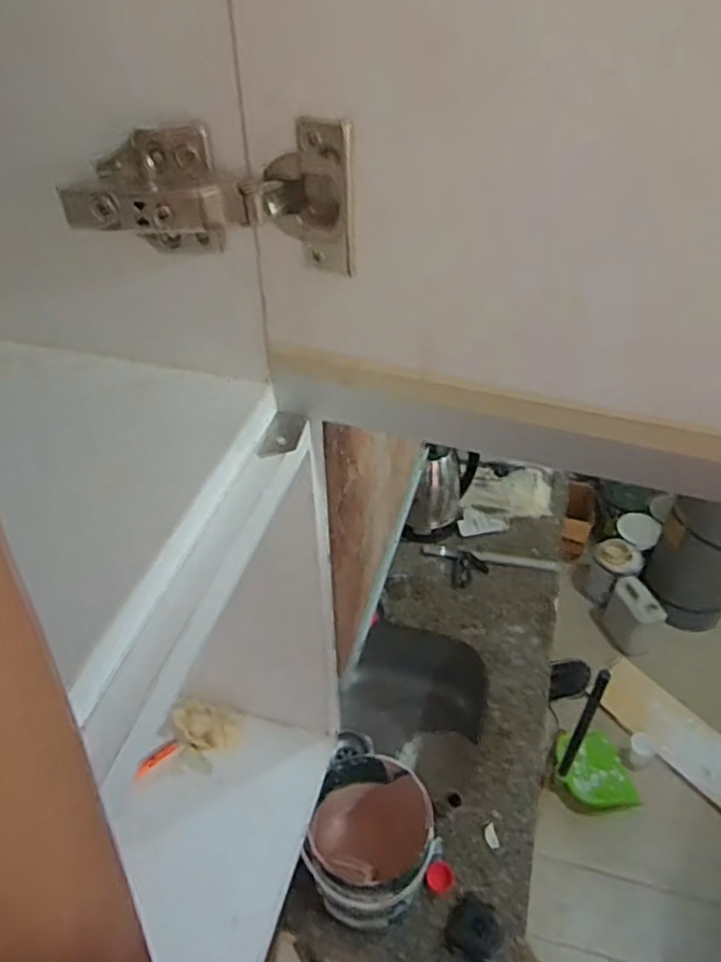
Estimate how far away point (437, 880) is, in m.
1.050
